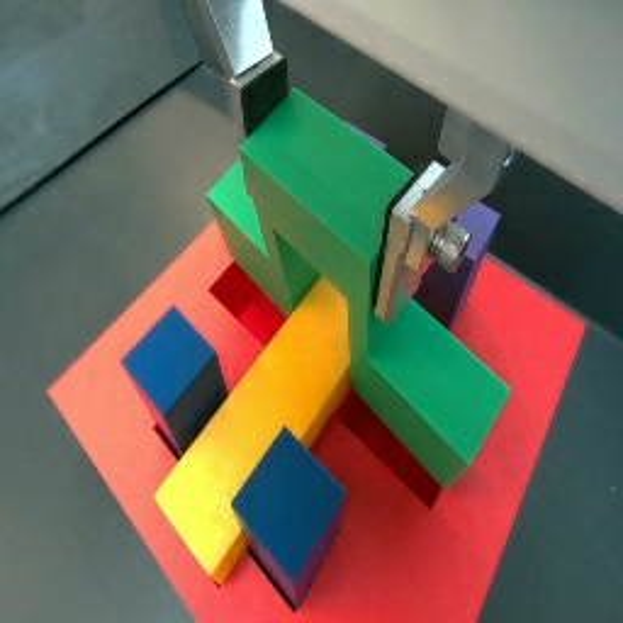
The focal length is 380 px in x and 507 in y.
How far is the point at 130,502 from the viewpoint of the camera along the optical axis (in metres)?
0.19

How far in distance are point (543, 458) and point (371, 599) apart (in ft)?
0.50

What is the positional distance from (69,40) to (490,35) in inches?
18.28

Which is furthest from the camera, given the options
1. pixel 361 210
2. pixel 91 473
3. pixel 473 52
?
pixel 91 473

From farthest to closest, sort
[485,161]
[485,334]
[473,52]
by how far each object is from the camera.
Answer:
[485,334] > [485,161] > [473,52]

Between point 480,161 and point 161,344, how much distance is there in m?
0.14

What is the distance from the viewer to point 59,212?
36.0 centimetres

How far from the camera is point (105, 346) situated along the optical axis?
0.23 meters

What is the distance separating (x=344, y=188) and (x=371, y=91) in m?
0.25

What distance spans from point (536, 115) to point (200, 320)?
0.21 meters

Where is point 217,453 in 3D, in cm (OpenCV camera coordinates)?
(-4.0, 4.9, 17.3)

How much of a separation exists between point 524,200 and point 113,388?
305 mm

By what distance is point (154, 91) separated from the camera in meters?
0.44

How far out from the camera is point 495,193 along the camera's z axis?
11.90 inches

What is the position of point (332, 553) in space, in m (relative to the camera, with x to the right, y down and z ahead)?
(0.013, 0.087, 0.179)

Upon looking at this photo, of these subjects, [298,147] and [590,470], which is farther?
[590,470]

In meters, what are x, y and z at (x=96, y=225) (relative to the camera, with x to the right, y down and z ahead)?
(-0.195, -0.060, 0.352)

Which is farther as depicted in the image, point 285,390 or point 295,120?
point 285,390

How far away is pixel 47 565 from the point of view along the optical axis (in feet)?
0.75

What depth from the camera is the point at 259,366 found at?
192 mm

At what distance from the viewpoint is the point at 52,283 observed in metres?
0.32

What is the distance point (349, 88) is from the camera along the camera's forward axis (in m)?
0.36

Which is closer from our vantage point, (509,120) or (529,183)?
(509,120)
